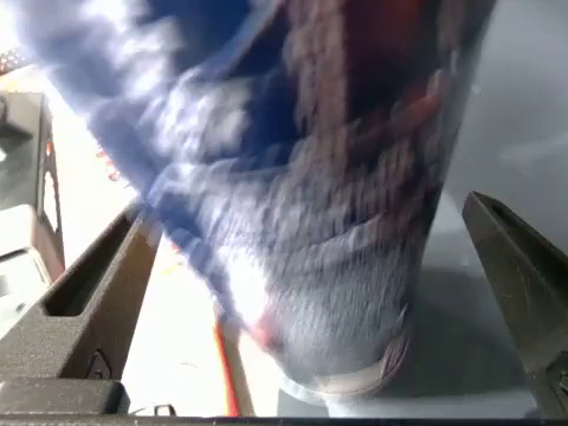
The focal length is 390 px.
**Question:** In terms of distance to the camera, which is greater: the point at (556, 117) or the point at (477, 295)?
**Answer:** The point at (556, 117).

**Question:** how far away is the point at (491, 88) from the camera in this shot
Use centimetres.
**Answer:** Approx. 25.0 centimetres.

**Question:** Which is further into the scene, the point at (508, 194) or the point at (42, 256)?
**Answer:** The point at (42, 256).

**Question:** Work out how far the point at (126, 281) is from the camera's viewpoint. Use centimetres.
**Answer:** Approx. 9.1 centimetres.

